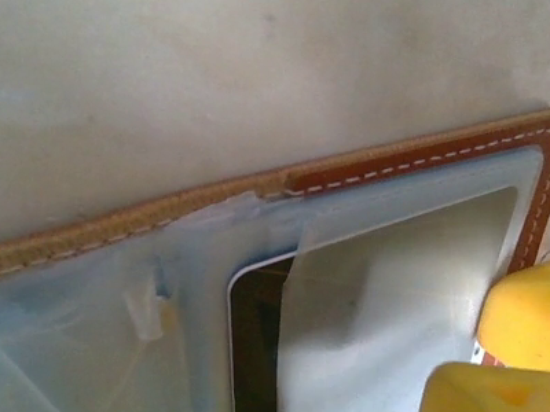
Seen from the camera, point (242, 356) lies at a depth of 7.6 cm.
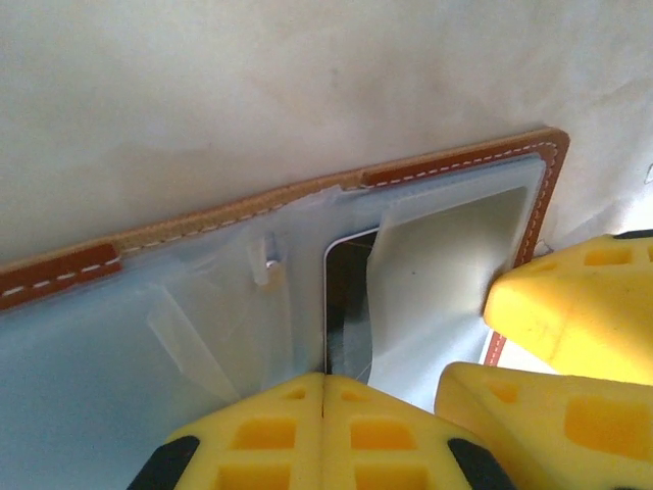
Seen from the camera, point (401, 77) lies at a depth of 7.0 cm.
